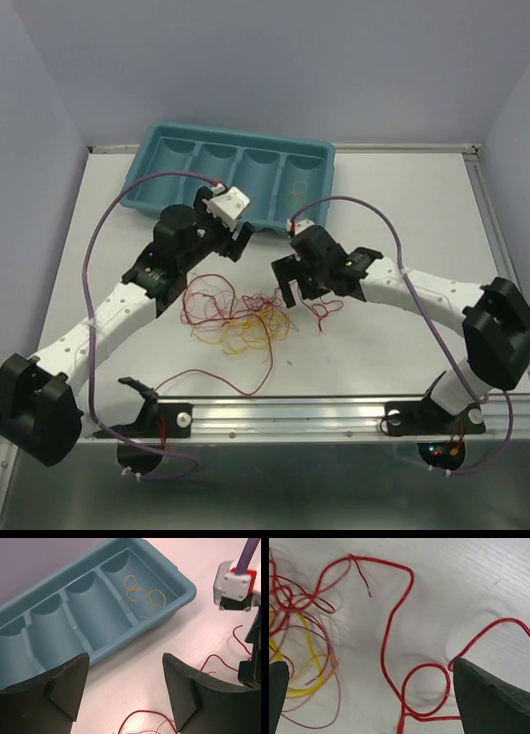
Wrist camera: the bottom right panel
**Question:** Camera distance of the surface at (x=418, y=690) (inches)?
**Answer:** 9.2 inches

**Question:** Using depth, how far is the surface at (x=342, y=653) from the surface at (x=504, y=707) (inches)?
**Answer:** 6.2 inches

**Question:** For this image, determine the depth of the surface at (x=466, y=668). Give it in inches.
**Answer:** 5.1 inches

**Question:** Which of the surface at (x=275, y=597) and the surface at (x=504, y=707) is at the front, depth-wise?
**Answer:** The surface at (x=504, y=707)

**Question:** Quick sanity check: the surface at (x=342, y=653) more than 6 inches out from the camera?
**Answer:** Yes

